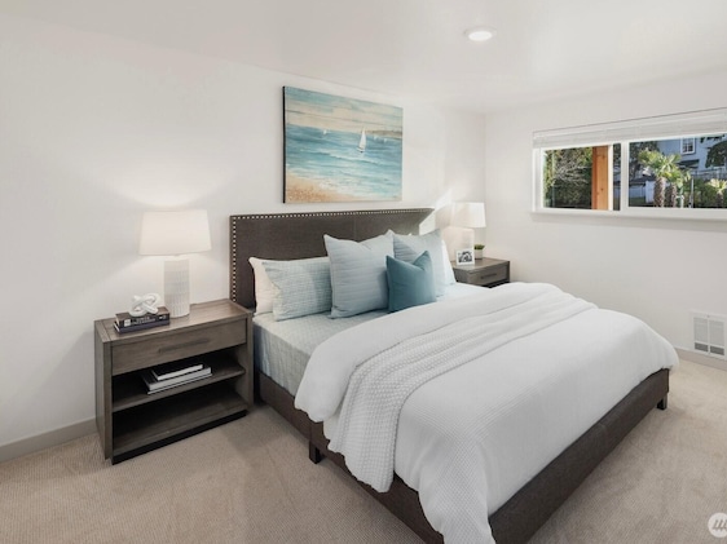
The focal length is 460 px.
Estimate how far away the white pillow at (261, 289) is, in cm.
304.9
